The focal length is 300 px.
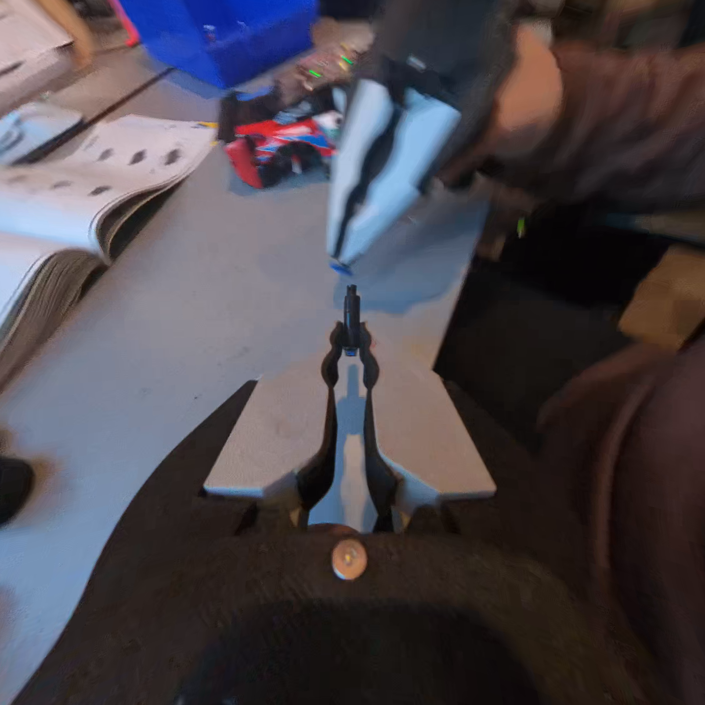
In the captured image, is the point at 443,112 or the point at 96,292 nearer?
the point at 443,112

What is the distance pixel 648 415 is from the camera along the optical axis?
0.169 metres

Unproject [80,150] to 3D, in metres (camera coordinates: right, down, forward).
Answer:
(-0.366, -0.272, 0.399)

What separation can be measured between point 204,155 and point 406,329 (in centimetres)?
35.1

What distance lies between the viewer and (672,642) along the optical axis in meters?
0.119

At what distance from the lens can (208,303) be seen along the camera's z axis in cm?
25.1

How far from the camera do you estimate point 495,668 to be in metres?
0.039

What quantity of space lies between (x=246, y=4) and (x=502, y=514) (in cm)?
86.9

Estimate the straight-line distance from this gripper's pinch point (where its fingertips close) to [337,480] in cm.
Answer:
9.5

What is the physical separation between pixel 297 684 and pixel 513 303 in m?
0.353

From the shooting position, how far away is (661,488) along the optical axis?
14.6 centimetres

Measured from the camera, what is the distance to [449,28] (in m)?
0.152

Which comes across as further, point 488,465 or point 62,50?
point 62,50

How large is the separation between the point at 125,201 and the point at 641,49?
1.170 m

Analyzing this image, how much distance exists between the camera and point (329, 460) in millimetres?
74

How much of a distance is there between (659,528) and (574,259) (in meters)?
0.818

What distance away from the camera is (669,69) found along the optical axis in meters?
0.205

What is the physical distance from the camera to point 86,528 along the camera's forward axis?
17.4 centimetres

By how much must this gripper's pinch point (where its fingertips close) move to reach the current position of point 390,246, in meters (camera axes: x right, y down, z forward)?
(0.034, -0.079, 0.111)

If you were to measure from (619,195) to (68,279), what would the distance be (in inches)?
19.03

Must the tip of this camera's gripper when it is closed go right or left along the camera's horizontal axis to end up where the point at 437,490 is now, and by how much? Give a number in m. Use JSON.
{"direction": "right", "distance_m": 0.019}

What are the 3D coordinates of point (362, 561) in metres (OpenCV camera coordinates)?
(0.002, 0.036, 0.051)

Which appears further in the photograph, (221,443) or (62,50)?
(62,50)

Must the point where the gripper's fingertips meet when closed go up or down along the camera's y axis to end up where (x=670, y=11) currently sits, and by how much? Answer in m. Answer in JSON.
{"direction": "up", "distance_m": 0.734}

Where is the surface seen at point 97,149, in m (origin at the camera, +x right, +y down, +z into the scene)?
(-0.342, -0.273, 0.398)

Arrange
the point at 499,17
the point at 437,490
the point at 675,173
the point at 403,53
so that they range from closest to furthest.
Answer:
the point at 437,490 → the point at 499,17 → the point at 403,53 → the point at 675,173

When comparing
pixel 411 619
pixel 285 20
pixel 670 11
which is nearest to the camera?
pixel 411 619
